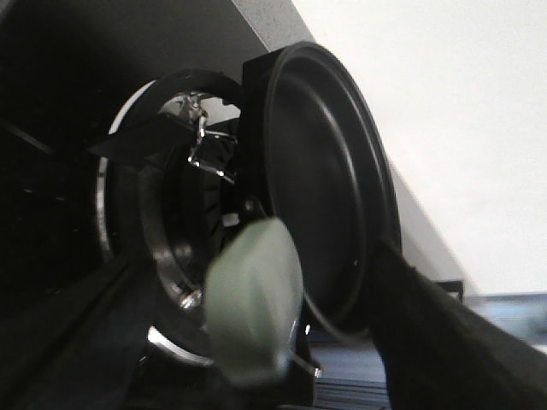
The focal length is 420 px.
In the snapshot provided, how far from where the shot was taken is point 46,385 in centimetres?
6.3

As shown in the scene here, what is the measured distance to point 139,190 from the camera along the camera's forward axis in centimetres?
20.1

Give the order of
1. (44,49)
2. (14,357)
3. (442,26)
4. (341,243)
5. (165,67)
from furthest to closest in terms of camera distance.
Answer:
(442,26) → (341,243) → (165,67) → (44,49) → (14,357)

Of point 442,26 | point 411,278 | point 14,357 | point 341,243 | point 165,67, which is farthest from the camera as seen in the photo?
point 442,26

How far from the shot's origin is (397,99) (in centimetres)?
53.4

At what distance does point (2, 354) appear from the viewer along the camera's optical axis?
0.064 metres

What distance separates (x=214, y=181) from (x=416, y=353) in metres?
0.145

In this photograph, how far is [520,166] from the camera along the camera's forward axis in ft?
2.021

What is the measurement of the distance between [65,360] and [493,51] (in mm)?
495

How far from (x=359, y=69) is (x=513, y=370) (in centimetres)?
47.0

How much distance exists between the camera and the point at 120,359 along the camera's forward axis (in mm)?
91

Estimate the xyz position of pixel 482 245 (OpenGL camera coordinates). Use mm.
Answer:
(426, -122, -864)

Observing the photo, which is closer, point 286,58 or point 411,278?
point 411,278

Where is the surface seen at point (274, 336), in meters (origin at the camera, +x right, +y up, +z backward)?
(0.000, -0.034, -0.094)

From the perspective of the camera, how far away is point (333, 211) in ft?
0.927

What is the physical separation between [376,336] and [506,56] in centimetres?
44.6

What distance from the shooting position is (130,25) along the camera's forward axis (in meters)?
0.237

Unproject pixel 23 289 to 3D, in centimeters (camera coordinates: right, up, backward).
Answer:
(-9.7, -4.0, -16.4)

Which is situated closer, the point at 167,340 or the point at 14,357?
the point at 14,357

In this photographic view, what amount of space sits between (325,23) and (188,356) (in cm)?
36.5

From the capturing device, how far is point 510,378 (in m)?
0.064

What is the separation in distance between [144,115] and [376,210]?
0.173 metres

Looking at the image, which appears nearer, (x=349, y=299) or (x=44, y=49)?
(x=44, y=49)
